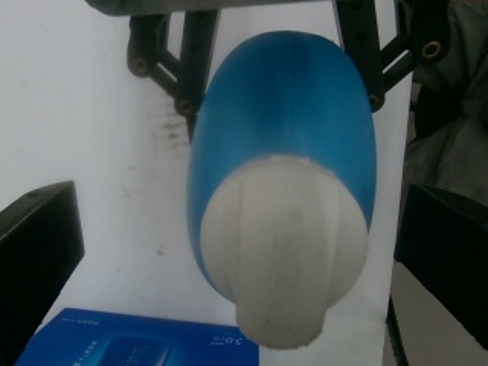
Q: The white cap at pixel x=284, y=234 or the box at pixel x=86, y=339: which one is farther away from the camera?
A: the box
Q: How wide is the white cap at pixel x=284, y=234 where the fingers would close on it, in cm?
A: about 2.6 centimetres
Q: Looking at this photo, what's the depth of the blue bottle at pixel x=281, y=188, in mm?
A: about 50 millimetres
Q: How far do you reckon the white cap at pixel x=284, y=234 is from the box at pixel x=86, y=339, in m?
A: about 0.373 metres
